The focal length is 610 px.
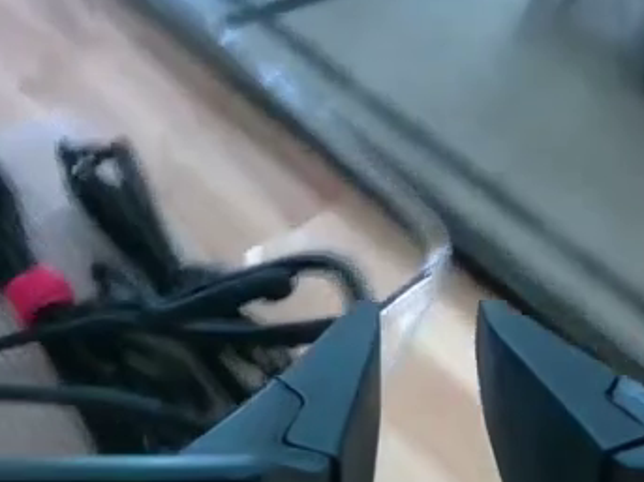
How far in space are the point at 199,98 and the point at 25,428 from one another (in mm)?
204

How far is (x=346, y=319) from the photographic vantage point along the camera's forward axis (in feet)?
0.315

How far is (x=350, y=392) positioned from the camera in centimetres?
7.2

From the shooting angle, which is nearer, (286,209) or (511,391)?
(511,391)

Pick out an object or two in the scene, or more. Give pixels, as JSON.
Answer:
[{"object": "red tie", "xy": [36, 291]}]

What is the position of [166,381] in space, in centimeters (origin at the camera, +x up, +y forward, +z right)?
(-5.0, 22.8, -5.5)

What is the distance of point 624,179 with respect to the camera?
1.867 meters

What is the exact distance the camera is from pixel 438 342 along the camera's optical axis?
28.9cm

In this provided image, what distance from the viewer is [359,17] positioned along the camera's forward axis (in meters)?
2.145

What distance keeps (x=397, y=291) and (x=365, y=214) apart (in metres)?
0.052

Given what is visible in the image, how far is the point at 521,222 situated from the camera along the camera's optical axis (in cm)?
163.6

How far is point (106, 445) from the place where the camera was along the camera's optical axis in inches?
8.97

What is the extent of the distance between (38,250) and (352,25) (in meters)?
1.992

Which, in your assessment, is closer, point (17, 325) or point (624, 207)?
point (17, 325)

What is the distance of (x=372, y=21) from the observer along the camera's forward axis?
2154 millimetres

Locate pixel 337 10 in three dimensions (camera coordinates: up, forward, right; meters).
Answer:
(0.814, 2.152, 0.056)

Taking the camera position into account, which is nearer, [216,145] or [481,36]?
[216,145]

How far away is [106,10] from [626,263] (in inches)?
61.79
